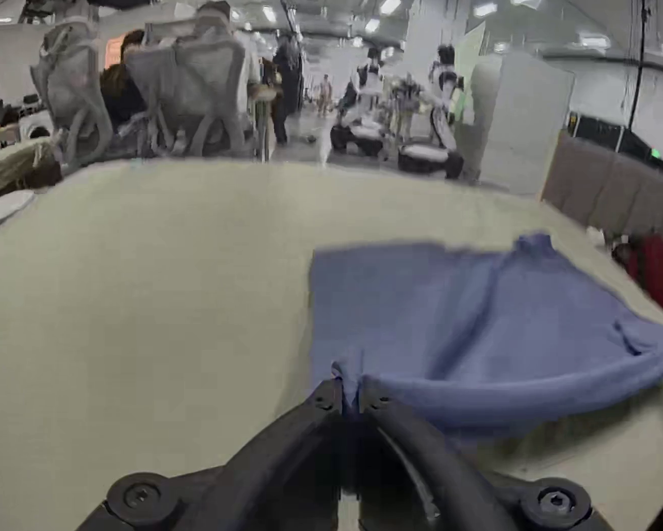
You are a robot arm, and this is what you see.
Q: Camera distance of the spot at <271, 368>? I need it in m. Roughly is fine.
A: Somewhere near 0.27m.
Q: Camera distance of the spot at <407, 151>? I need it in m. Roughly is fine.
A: Somewhere near 2.83m.
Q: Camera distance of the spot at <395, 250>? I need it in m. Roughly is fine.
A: Somewhere near 0.48m.
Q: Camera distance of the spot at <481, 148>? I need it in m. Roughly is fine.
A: Somewhere near 2.82m.
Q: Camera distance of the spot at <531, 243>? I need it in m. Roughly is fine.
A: Somewhere near 0.55m.
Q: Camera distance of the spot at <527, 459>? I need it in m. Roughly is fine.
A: Somewhere near 0.19m.
